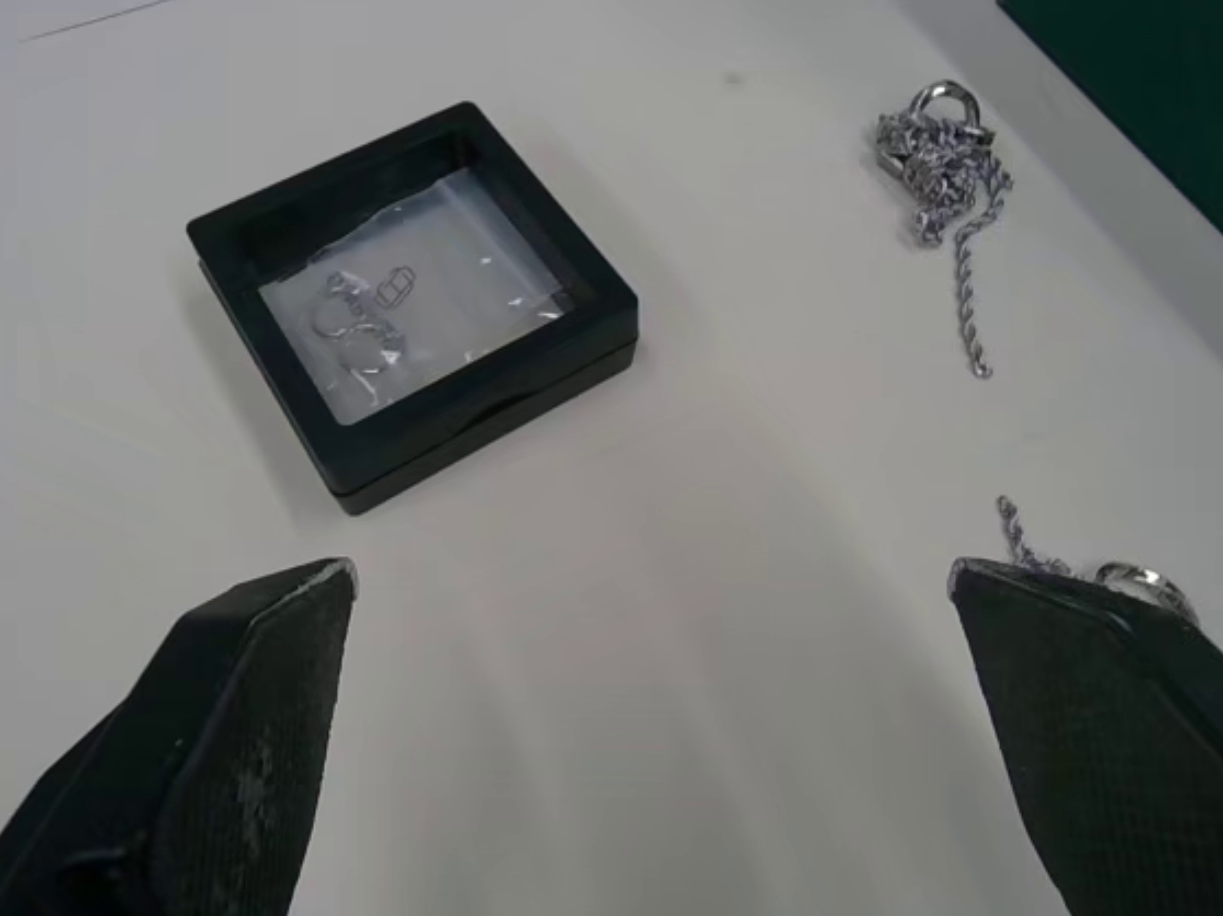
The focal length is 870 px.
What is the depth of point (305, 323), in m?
0.186
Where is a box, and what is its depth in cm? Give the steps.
Location: (410, 290)
Edge pixels: (263, 375), (562, 210)
Size in pixels = sqrt((562 - 263)^2 + (375 - 210)^2) = 342 px
True size ≈ 7.1 cm
Distance from the camera = focal length * true size / size in pixels = 870 * 7.1 / 342 = 18.1 cm
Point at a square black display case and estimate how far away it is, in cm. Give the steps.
Location: (259, 239)
Edge pixels: (263, 375), (562, 210)
Size in pixels = sqrt((562 - 263)^2 + (375 - 210)^2) = 342 px
True size ≈ 7.1 cm
Distance from the camera = focal length * true size / size in pixels = 870 * 7.1 / 342 = 18.1 cm
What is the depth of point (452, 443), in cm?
17.3
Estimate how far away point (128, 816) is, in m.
0.056
